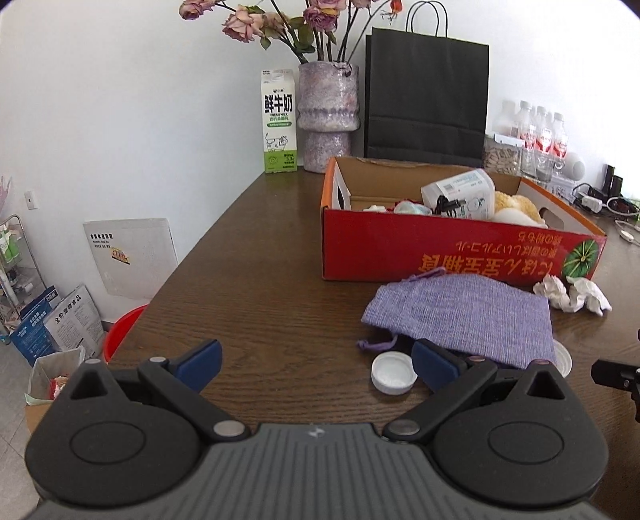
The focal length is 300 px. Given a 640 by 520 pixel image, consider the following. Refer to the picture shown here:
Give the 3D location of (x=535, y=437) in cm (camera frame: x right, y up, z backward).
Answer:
(4.8, -3.7, -4.4)

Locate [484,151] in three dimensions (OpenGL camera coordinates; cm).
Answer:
(36.8, 25.4, -54.7)

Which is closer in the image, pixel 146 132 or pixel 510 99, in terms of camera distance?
pixel 510 99

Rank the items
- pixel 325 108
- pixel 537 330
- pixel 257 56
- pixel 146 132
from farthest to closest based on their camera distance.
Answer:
pixel 146 132 → pixel 257 56 → pixel 325 108 → pixel 537 330

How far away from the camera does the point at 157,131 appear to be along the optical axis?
68.7cm

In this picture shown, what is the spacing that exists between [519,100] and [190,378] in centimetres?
86.0

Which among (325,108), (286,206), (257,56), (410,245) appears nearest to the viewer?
(410,245)

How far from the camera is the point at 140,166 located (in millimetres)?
745

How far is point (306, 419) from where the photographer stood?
159 mm

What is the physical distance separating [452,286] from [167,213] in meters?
0.846

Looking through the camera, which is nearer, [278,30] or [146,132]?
[278,30]

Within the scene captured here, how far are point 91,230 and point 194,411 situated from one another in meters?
1.162

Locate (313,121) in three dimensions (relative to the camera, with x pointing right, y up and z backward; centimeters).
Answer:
(-0.9, 29.3, -54.8)

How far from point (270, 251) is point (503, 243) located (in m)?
0.241

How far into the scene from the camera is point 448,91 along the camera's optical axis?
48.9 centimetres

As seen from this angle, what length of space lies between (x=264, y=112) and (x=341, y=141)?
175 mm

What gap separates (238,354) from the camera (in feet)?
0.665

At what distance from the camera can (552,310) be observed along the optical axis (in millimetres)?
225

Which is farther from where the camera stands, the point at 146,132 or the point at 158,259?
the point at 158,259

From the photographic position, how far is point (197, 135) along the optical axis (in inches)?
27.24

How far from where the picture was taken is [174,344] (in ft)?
0.679

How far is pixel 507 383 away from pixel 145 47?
965mm

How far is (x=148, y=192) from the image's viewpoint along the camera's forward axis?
78.8 centimetres
